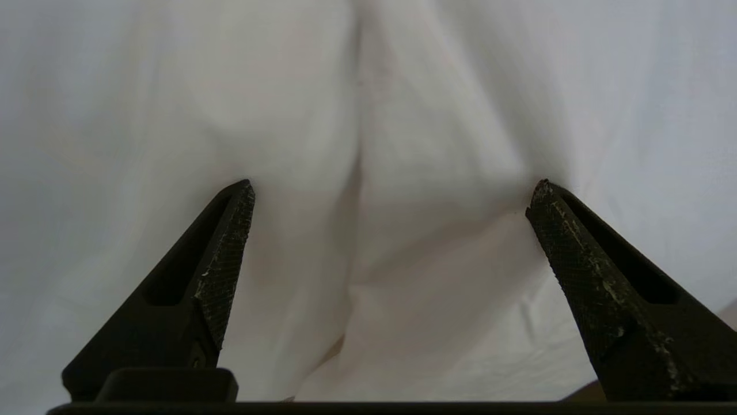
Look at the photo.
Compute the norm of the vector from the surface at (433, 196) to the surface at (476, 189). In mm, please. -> ~17 millimeters
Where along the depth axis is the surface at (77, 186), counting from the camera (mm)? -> ~115 millimeters
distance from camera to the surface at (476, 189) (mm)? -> ~145 millimeters
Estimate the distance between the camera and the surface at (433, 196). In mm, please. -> ~143 millimeters
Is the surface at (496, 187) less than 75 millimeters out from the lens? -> No
